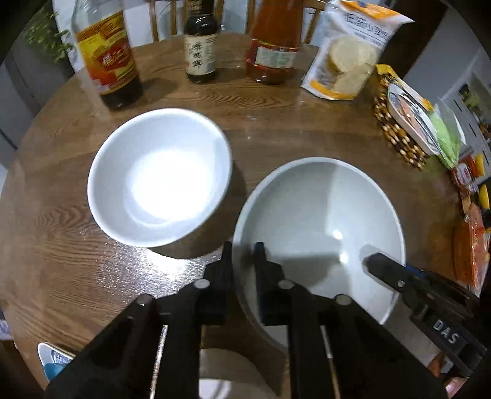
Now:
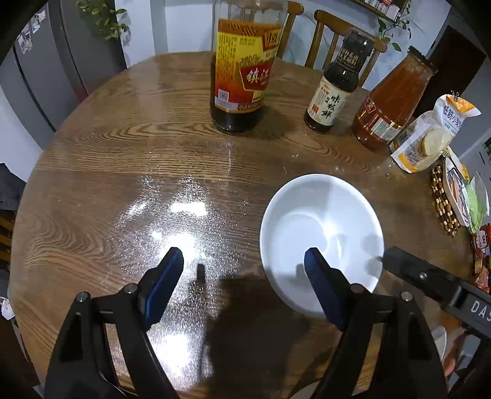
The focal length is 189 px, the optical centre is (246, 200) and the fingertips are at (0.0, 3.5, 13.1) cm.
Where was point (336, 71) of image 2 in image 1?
[190, 23]
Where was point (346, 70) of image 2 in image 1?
[198, 18]
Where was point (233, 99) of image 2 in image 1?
[104, 83]
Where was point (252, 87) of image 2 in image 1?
[111, 68]
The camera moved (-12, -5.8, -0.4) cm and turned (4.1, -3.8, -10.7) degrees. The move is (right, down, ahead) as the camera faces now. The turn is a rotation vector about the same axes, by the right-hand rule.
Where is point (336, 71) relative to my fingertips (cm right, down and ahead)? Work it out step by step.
Same point in image 1: (190, 23)
Lens distortion: too large to triangulate
Depth ~ 15.8 cm
Right of the camera ~ 10.2 cm
Down from the camera ~ -14.5 cm
From the fingertips = (right, down, depth) - fingertips = (10.2, -14.5, 15.8) - (0.0, 3.5, 13.1) = (10.2, -18.0, 2.7) cm
Would the fingertips close on that exact spot? no
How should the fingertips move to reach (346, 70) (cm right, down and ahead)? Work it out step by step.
Same point in image 1: (198, 18)
Lens distortion: too large to triangulate
Depth ~ 15.1 cm
Right of the camera ~ 11.1 cm
Down from the camera ~ -14.5 cm
From the fingertips = (right, down, depth) - fingertips = (11.1, -14.5, 15.1) - (0.0, 3.5, 13.1) = (11.1, -18.0, 2.0) cm
Would the fingertips close on that exact spot? no
